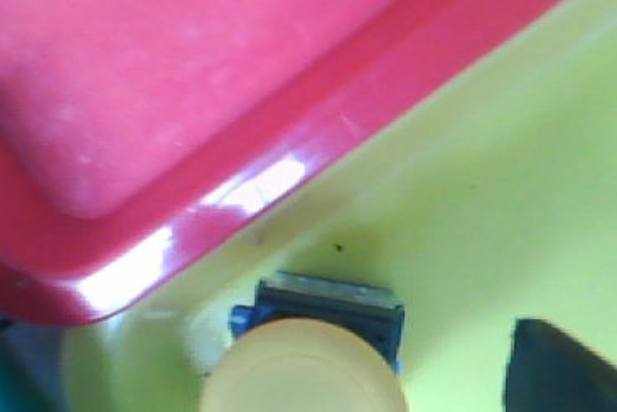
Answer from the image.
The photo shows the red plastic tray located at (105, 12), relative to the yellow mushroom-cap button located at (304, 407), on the left.
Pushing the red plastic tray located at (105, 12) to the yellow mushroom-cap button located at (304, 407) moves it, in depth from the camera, closer
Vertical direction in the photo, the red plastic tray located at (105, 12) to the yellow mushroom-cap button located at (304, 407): down.
